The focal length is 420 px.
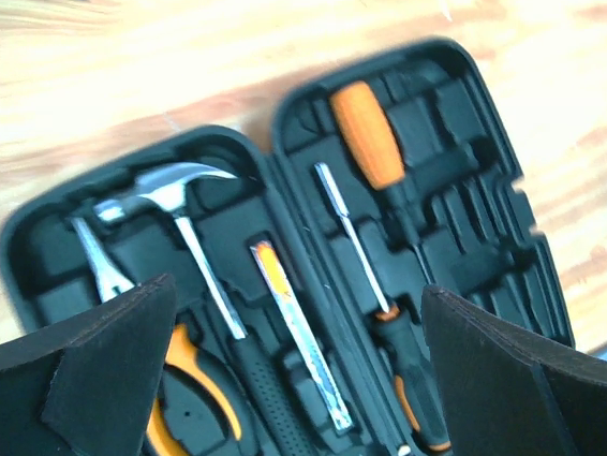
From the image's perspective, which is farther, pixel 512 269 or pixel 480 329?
pixel 512 269

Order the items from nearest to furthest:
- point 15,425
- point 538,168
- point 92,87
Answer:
point 15,425 < point 92,87 < point 538,168

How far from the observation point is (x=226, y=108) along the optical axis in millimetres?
256

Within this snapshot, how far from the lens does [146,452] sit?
0.723ft

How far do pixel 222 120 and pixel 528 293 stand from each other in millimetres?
235

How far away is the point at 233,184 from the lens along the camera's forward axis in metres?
0.24

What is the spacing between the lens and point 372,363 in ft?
0.82

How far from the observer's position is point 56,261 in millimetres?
218

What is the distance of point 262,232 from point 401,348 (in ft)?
0.37

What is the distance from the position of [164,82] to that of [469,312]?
0.21 meters

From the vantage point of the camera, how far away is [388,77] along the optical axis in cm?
27.3

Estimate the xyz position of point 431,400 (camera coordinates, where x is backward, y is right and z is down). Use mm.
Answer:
(-256, 79, 107)

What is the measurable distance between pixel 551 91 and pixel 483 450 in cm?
31.3

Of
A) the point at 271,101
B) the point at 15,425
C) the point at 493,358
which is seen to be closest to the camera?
the point at 15,425

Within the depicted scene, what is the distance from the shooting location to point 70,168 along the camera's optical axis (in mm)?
233

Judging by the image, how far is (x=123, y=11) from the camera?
0.787 ft

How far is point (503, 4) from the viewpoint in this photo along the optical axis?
0.31 meters

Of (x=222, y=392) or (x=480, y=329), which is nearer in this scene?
(x=480, y=329)

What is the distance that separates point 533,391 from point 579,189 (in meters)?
0.32

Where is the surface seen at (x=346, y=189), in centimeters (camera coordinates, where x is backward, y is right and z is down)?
(-26.0, 2.7, -2.4)

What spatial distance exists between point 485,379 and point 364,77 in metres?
0.20

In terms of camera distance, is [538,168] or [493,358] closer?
[493,358]

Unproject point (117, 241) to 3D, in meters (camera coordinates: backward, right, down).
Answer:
(-0.217, -0.097, 0.007)
